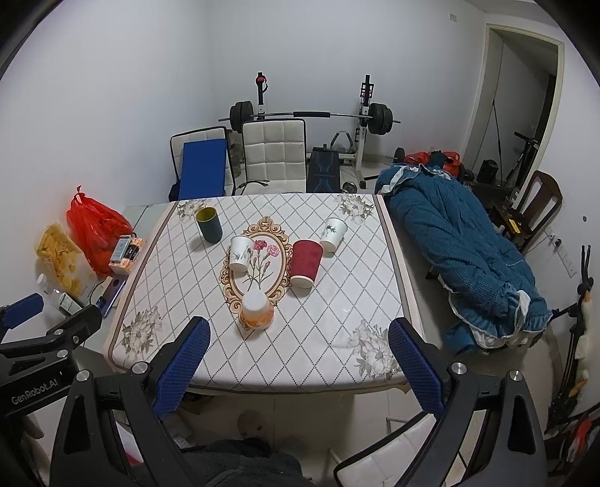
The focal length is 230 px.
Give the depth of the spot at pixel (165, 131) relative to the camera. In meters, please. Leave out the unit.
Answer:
1.17
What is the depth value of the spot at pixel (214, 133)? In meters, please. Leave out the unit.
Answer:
1.27
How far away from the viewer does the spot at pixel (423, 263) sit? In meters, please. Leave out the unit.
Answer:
1.60
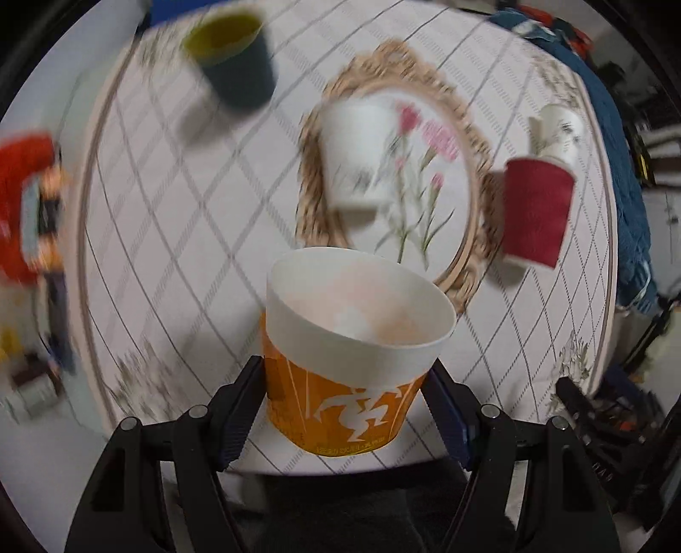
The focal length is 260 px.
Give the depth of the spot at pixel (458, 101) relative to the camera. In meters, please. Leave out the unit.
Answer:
0.23
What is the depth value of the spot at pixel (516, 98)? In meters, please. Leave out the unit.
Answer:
0.24
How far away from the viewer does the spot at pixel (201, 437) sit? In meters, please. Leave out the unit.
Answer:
0.06
